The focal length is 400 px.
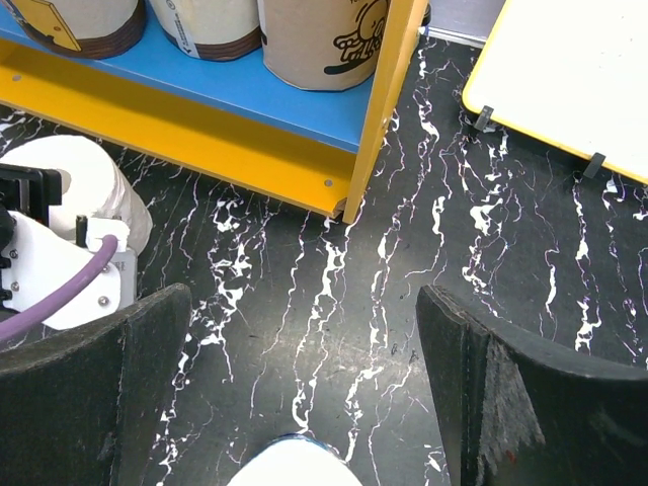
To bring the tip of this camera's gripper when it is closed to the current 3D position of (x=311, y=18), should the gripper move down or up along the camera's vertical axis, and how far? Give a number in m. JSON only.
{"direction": "up", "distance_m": 0.178}

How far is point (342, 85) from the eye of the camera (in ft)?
1.128

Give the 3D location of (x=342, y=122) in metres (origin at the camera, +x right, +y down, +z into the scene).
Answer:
(0.015, -0.107, 0.341)

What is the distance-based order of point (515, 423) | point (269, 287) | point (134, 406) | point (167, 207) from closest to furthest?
point (515, 423)
point (134, 406)
point (269, 287)
point (167, 207)

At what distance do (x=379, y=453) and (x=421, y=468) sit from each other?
1.64 inches

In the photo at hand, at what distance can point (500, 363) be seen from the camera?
83 millimetres

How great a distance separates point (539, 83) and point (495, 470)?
20.75 inches

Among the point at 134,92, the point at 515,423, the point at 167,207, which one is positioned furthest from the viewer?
the point at 134,92

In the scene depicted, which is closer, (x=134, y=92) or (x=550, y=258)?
(x=550, y=258)

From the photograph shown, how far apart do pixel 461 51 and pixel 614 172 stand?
0.888 feet

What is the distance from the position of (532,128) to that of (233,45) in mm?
373

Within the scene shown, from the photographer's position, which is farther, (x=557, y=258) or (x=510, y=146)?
(x=510, y=146)

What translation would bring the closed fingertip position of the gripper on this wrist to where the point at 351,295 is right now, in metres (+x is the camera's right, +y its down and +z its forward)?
(0.037, 0.035, 0.281)

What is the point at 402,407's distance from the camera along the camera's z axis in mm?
390

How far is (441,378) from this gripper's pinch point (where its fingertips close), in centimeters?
5.7

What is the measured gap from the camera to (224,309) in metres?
0.417

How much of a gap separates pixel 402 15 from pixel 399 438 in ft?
1.153

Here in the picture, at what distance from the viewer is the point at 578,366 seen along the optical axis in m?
0.070

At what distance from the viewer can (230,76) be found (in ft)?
1.166

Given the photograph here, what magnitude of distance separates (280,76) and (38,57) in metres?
0.388

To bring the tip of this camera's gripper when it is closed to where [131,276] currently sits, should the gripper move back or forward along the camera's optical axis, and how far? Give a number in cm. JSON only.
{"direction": "forward", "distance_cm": 8.4}

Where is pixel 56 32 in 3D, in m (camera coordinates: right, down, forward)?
(-0.213, -0.170, 0.313)

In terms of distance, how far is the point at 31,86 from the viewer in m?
0.499

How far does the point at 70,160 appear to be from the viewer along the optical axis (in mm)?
360

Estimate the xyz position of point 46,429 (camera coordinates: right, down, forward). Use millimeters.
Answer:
(-48, 32, 68)

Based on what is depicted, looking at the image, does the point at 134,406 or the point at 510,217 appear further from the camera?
the point at 510,217

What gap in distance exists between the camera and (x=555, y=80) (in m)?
0.485
